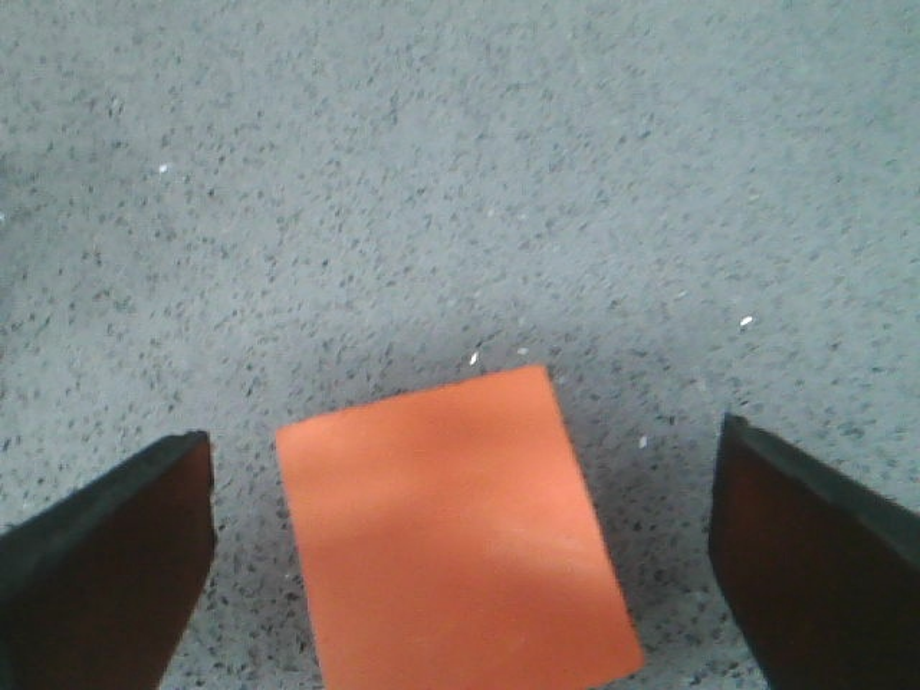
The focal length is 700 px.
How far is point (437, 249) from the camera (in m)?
0.234
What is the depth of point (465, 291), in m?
0.228
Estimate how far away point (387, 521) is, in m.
0.138
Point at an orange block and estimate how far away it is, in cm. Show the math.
Location: (457, 571)
Edges: (306, 585), (596, 517)
Span in the image = √((596 − 306)² + (585 − 517)²) = 298 px
Real span ≈ 5.7 cm
Depth = focal length × real span ÷ span in the image = 700 × 5.7 ÷ 298 = 13.4 cm
